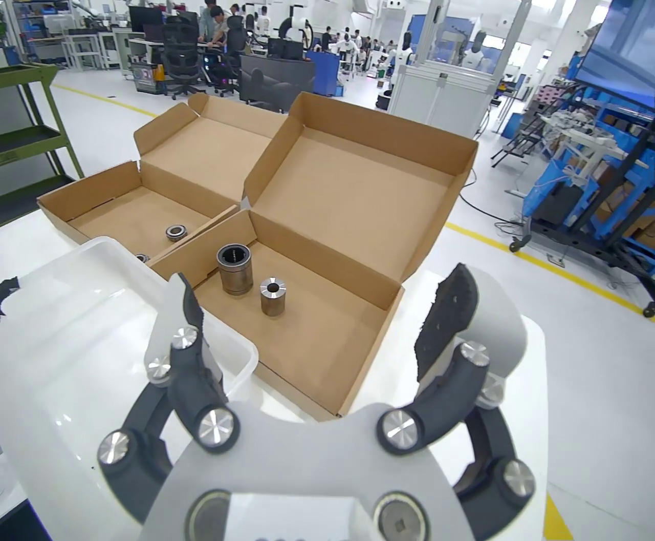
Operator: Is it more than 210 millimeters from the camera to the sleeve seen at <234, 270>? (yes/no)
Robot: yes
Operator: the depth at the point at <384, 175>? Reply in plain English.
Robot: The point at <384, 175> sits about 418 millimeters away.
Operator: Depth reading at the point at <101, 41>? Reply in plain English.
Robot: I'd say 3618 millimeters.
